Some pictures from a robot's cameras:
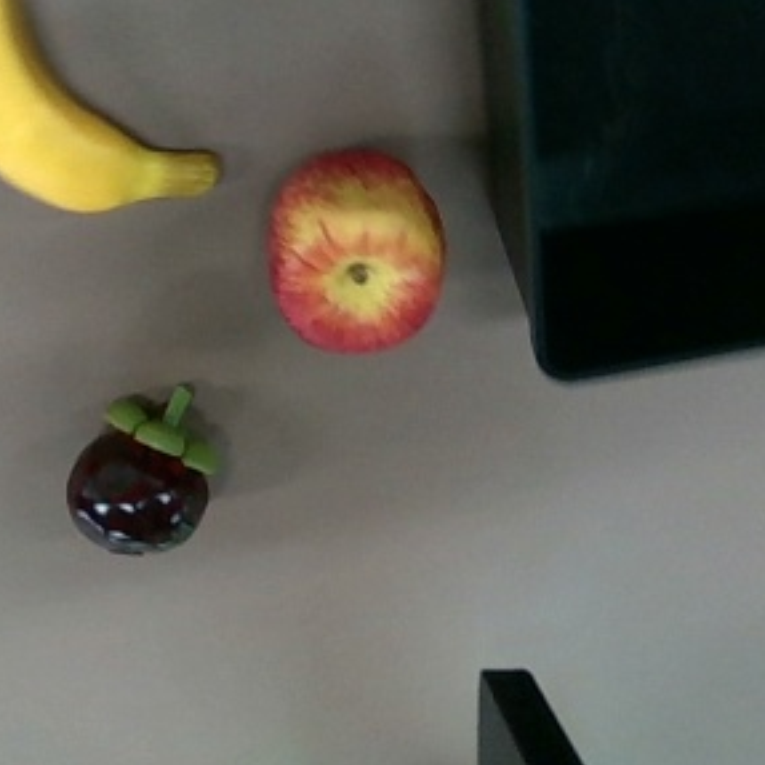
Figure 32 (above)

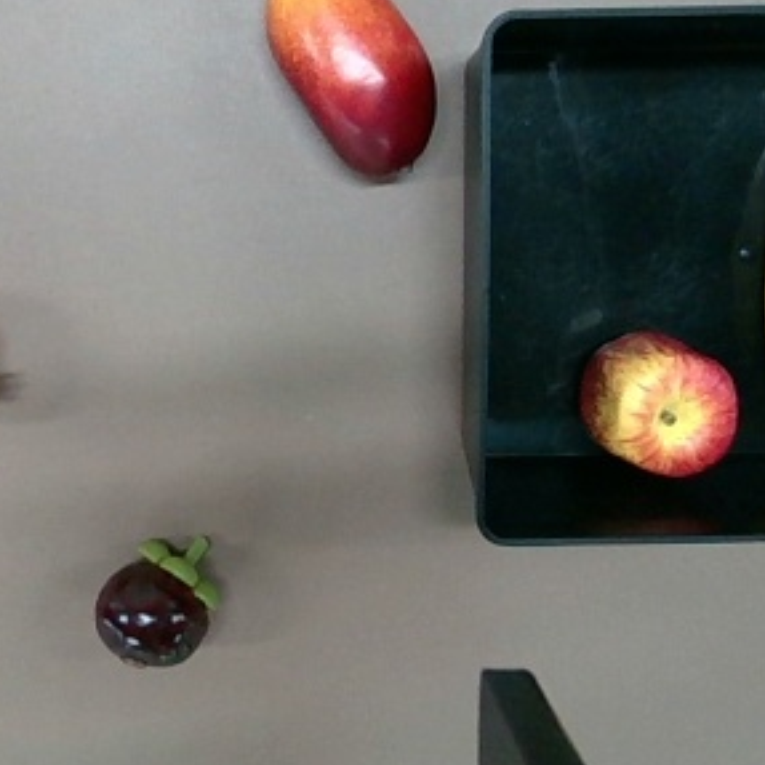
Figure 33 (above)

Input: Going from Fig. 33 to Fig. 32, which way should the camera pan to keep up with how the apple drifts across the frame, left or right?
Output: Left
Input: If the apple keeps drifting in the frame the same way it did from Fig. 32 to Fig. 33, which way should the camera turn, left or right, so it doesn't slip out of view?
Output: Right
